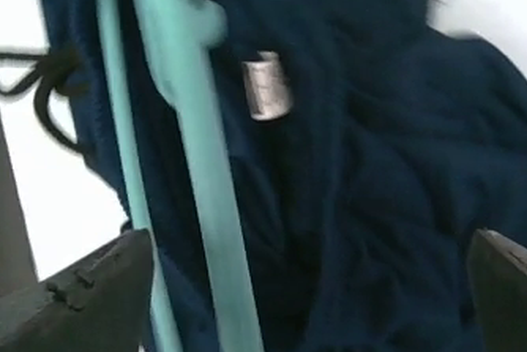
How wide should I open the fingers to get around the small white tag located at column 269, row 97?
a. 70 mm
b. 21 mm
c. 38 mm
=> b. 21 mm
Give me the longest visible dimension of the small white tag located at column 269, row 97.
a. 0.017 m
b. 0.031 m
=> b. 0.031 m
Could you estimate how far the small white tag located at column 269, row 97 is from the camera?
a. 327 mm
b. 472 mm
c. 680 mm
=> a. 327 mm
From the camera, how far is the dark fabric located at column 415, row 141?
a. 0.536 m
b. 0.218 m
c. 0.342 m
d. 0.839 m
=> c. 0.342 m
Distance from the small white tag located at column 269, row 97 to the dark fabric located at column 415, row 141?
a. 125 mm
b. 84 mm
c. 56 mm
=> b. 84 mm
